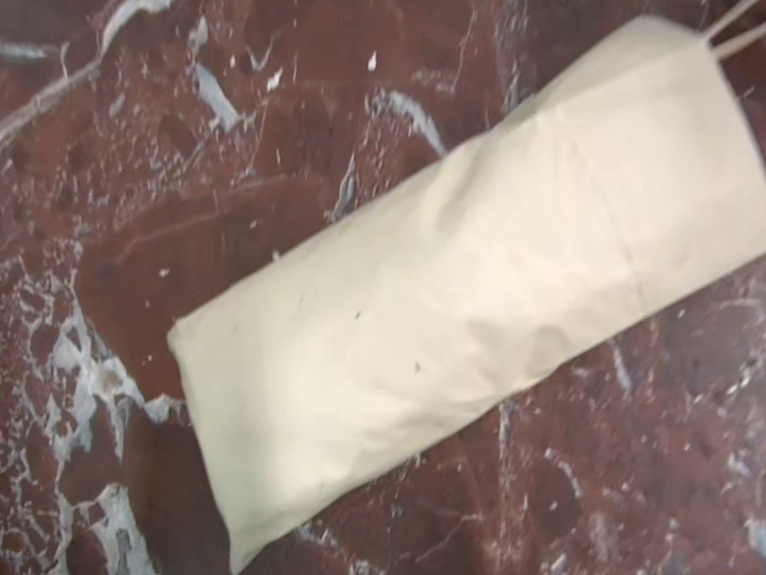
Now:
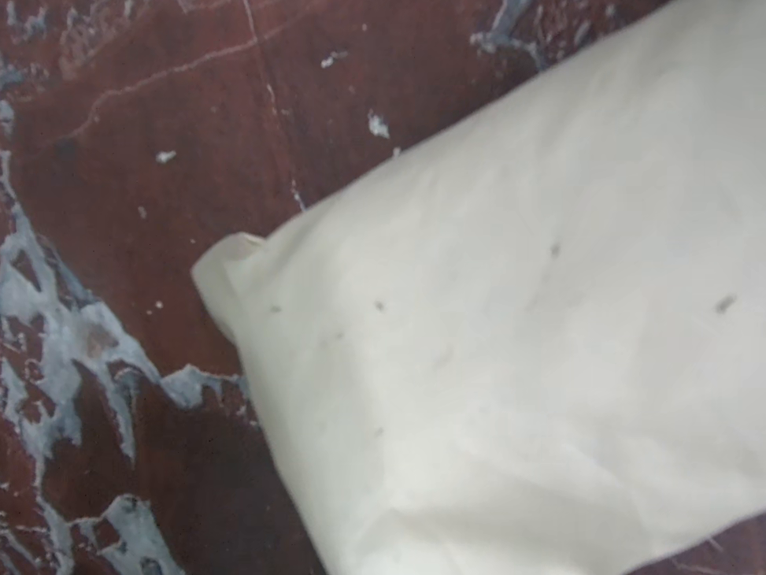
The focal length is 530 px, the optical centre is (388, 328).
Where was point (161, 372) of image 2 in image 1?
[146, 400]
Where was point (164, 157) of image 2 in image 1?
[163, 273]
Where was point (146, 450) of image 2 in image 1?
[130, 452]
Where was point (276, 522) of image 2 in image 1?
[205, 497]
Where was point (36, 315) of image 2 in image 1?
[76, 366]
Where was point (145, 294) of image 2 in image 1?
[142, 351]
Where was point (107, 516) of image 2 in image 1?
[99, 500]
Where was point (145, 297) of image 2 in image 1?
[142, 353]
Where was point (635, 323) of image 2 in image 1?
[340, 332]
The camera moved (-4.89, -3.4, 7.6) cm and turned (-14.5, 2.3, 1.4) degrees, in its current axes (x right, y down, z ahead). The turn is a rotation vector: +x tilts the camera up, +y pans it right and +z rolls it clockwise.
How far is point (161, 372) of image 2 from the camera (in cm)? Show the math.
Match in image 1: (146, 400)
Lens distortion: small
Without the rotation = (146, 400) rotated by (14.5, -2.3, -1.4) degrees = (121, 271)
Shift in y = 271 - 372 = -101 px
Pixels from centre = 271 - 328 = -57 px
Depth = (focal length * move down - pixels from centre * move ahead) / shift = (530 * (-3.4) - (-57) * 7.6) / (-101) = (-1802 - (-433.2)) / (-101) = -1368.8 / (-101) = 13.6 cm
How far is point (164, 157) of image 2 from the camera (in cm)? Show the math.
Match in image 1: (163, 273)
Lens distortion: small, but non-square pixels can throw off triangulation
Estimated depth: about 12.2 cm
